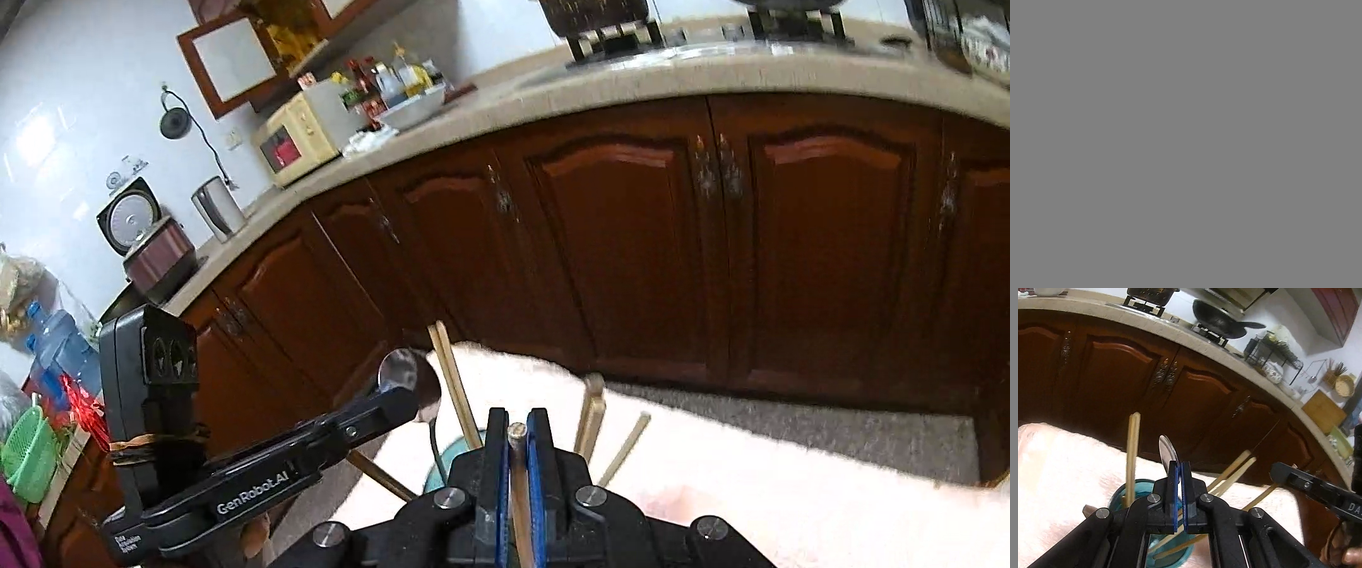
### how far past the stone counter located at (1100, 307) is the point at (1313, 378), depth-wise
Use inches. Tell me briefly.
Estimated 33.8 inches.

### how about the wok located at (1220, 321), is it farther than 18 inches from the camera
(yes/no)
Yes

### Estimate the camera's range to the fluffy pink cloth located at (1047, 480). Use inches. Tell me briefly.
Depth: 7.7 inches.

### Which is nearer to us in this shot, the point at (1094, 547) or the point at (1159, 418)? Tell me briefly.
The point at (1094, 547) is nearer the lens.

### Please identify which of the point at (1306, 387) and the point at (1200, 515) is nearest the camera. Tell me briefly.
The point at (1200, 515) is in front.

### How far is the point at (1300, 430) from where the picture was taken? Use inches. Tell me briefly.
Looks like 32.3 inches.

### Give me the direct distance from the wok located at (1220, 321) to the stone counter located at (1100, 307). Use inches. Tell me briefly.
Somewhere around 21.2 inches.

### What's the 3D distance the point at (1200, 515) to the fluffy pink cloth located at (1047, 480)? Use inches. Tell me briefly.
About 11.2 inches apart.

